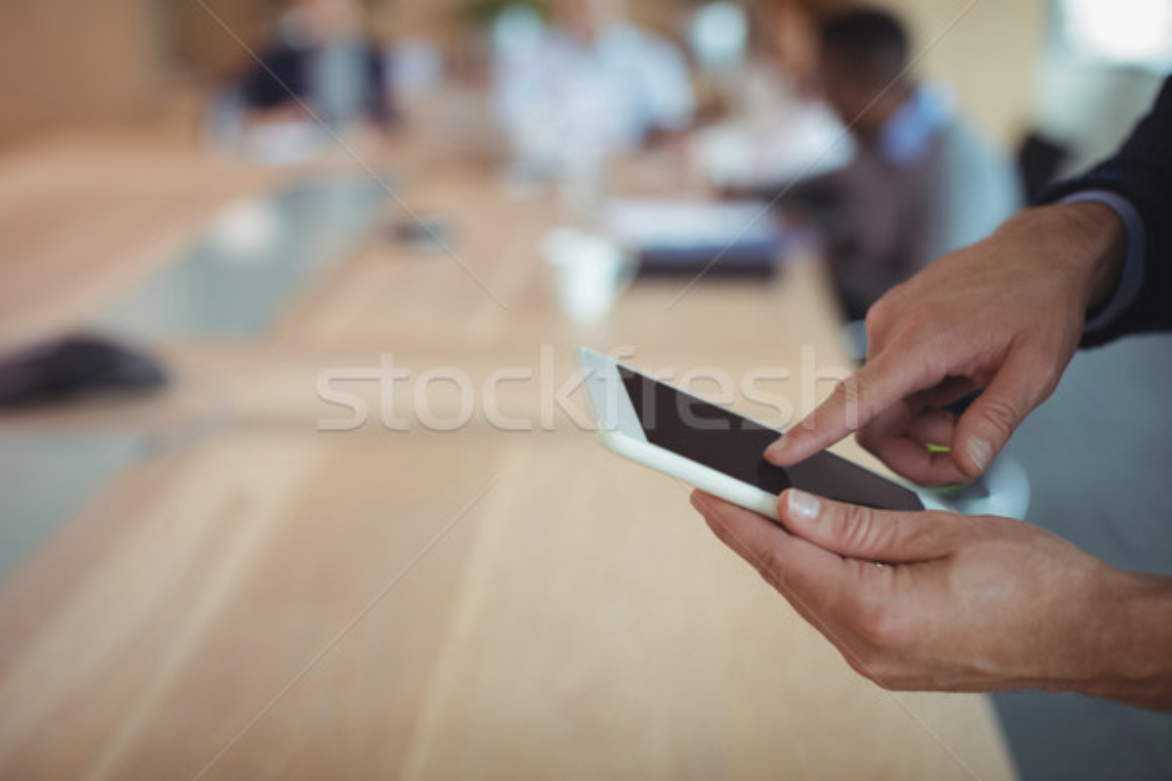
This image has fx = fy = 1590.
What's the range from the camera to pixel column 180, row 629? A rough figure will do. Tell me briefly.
Pixel column 180, row 629 sits about 103 cm away.
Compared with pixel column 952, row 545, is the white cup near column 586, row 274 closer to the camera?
No.
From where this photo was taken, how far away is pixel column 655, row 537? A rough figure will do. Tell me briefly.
The camera is 110 cm from pixel column 655, row 537.
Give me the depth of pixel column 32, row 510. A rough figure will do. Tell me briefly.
I'd estimate 117 cm.
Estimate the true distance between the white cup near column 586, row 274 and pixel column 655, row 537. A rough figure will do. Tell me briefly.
About 51 cm.
